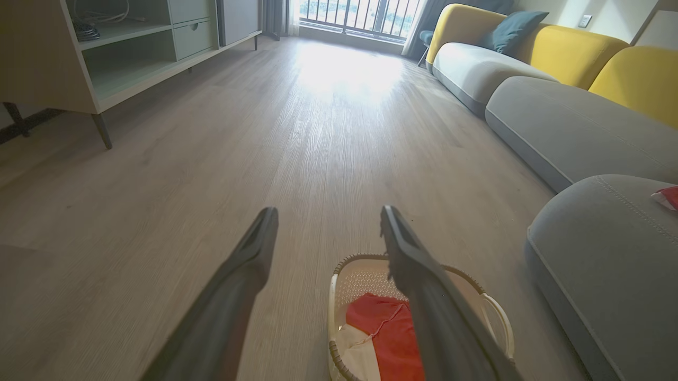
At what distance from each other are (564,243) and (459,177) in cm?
55.8

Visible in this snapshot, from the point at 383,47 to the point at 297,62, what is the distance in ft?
5.291

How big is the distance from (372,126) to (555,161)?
837mm

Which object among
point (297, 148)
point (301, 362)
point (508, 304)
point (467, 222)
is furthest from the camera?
point (297, 148)

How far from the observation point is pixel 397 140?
1.297m

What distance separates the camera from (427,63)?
9.028 feet

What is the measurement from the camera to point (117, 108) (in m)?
1.138

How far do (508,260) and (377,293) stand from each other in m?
0.478

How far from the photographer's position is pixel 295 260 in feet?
2.155

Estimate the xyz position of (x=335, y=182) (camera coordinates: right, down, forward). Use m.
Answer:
(-0.008, 0.004, 0.945)

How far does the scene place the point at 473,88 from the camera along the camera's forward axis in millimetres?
1775

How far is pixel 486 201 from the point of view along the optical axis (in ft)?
3.240

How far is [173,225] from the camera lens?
0.692 metres

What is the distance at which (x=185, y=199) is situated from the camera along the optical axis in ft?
2.529

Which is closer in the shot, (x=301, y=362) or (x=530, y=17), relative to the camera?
(x=301, y=362)

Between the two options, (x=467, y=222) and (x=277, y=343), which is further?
(x=467, y=222)

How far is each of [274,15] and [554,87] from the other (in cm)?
282.0

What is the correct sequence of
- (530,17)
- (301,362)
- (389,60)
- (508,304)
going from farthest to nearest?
(389,60) → (530,17) → (508,304) → (301,362)

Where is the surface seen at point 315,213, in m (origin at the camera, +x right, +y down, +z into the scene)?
(-0.066, 0.099, 0.805)

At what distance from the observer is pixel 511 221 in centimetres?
91.2

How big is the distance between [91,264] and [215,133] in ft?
2.177

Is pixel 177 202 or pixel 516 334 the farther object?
pixel 177 202

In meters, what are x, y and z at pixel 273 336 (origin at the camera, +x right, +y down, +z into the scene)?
(-0.125, 0.306, 0.504)
